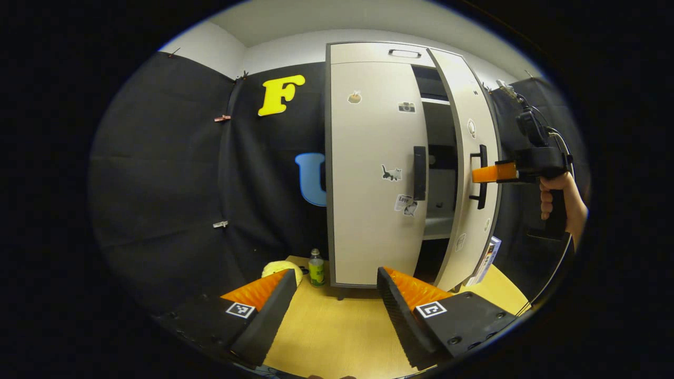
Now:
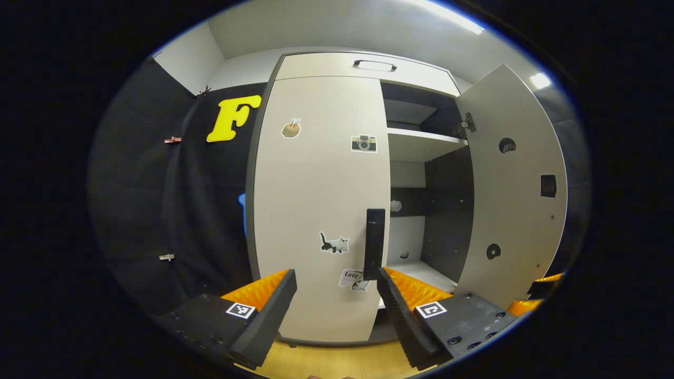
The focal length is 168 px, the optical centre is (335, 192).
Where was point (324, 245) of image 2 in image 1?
[385, 174]
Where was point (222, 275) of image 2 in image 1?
[276, 236]
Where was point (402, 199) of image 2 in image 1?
[436, 155]
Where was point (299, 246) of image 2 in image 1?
[367, 176]
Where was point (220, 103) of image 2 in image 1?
[264, 83]
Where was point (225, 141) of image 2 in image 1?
[277, 113]
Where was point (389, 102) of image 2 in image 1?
[420, 80]
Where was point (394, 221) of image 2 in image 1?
[431, 172]
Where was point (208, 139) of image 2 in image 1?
[260, 113]
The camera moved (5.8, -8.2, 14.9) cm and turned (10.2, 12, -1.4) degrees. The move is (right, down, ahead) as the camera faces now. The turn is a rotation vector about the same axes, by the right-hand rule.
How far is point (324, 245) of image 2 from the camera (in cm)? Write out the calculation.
In image 1: (385, 174)
Lens distortion: too large to triangulate
Estimated depth ≈ 29.5 cm
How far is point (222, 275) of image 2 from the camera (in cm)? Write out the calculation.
In image 1: (276, 236)
Lens distortion: too large to triangulate
Estimated depth ≈ 69.0 cm
